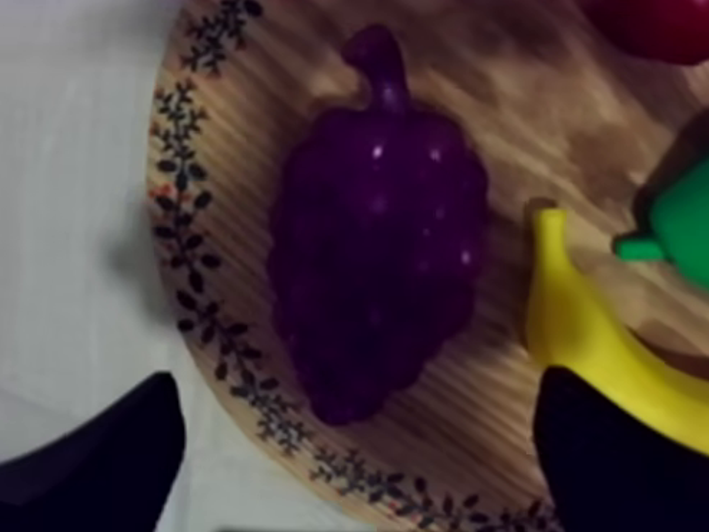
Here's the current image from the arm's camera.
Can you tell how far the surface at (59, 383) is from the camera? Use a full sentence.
The distance between the lens and the surface at (59, 383) is 235 mm.
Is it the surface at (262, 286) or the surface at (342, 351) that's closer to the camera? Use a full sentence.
Of the surface at (262, 286) and the surface at (342, 351), the one in front from the camera's view is the surface at (342, 351).
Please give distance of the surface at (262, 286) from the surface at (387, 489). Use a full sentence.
The 3D distance between the surface at (262, 286) and the surface at (387, 489) comes to 93 mm.
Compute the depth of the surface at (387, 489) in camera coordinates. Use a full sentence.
From where the picture was taken, the surface at (387, 489) is about 208 mm away.
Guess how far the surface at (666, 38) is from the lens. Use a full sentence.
Judging by eye, the surface at (666, 38) is 129 mm from the camera.
